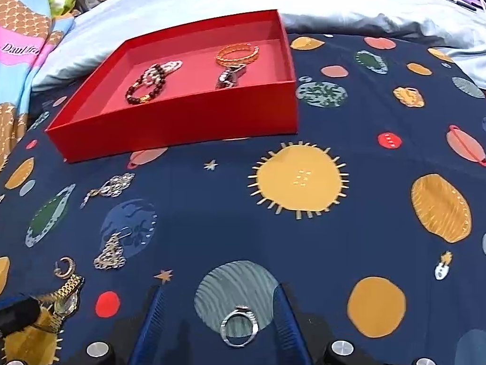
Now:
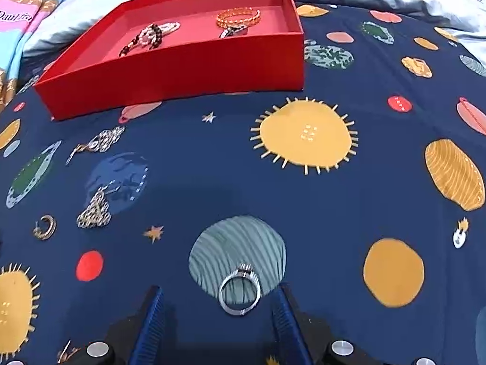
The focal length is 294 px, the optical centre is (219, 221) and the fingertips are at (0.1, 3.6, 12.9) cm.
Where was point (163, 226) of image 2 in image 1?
[172, 270]
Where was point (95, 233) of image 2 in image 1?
[111, 275]
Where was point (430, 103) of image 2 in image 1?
[420, 136]
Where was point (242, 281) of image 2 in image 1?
[241, 319]
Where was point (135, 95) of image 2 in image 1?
[142, 142]
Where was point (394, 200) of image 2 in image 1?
[379, 239]
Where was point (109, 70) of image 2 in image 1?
[115, 119]
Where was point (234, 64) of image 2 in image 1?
[231, 114]
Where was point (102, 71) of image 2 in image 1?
[109, 120]
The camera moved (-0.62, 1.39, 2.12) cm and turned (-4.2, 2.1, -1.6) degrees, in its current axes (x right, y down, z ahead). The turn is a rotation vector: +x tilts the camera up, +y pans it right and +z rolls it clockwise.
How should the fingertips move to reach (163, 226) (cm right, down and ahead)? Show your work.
In image 1: (172, 270)
Lens distortion: small
Corrected for the turn = (172, 270) rotated by (4.2, -2.1, 1.6) degrees = (160, 247)
Parallax in y = 247 - 226 = 21 px
Pixels from centre = 247 - 221 = 26 px
Depth = (focal length * move down - pixels from centre * move ahead) / parallax = (294 * 1.39 - 26 * 2.12) / 21 = (408.66 - 55.12) / 21 = 353.54 / 21 = 16.8 cm
Right of the camera = (x - centre x) * depth / focal length = (163 - 219) * 16.8 / 294 = -3.2 cm
Down from the camera = (y - centre y) * depth / focal length = (226 - 221) * 16.8 / 294 = 0.3 cm
From the fingertips = (right, down, depth) - fingertips = (-3.2, 0.3, 16.8) - (0.1, 3.6, 12.9) = (-3.3, -3.3, 3.9) cm
If I closed now, would that point be between the fingertips? no
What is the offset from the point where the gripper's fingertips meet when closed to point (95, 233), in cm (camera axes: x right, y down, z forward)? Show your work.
In image 1: (111, 275)
Lens distortion: too large to triangulate
Estimated depth ~ 17.1 cm
Right of the camera ~ -7.7 cm
Down from the camera ~ 0.7 cm
From the fingertips = (right, down, depth) - fingertips = (-7.7, 0.7, 17.1) - (0.1, 3.6, 12.9) = (-7.8, -2.9, 4.2) cm
If I closed now, would that point be between the fingertips? no
